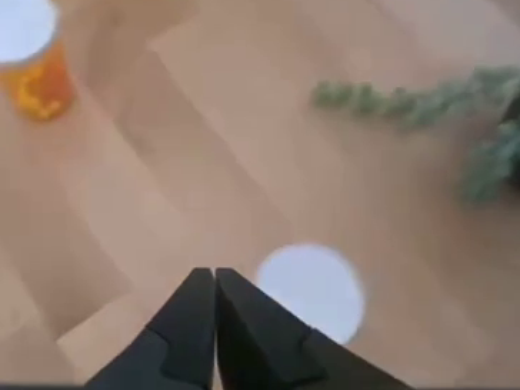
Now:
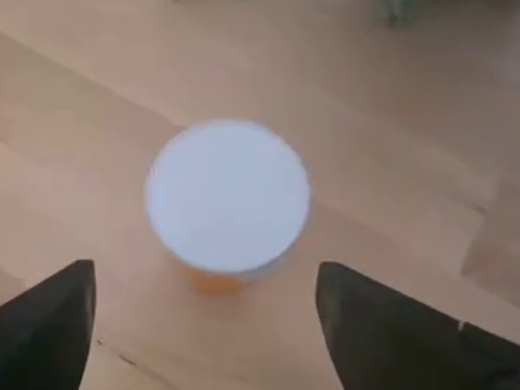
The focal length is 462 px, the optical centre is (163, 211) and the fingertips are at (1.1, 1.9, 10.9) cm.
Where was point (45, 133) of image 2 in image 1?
[177, 172]
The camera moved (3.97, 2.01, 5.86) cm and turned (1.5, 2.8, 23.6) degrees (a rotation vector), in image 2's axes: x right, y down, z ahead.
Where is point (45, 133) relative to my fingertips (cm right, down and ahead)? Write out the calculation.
In image 1: (177, 172)
Lens distortion: small
Corrected for the turn = (177, 172) rotated by (-1.5, -2.8, -23.6) degrees = (141, 186)
Parallax in x = 141 - 45 = 96 px
Pixels from centre = 141 - 163 = -22 px
Depth = (focal length * move right - pixels from centre * move ahead) / parallax = (462 * 3.97 - (-22) * 5.86) / 96 = (1834.14 - (-128.92)) / 96 = 1963.06 / 96 = 20.4 cm
Right of the camera = (x - centre x) * depth / focal length = (45 - 163) * 20.4 / 462 = -5.2 cm
Down from the camera = (y - centre y) * depth / focal length = (133 - 211) * 20.4 / 462 = -3.4 cm
From the fingertips = (right, down, depth) - fingertips = (-5.2, -3.4, 20.4) - (1.1, 1.9, 10.9) = (-6.3, -5.3, 9.5) cm
Would the fingertips close on that exact spot? no
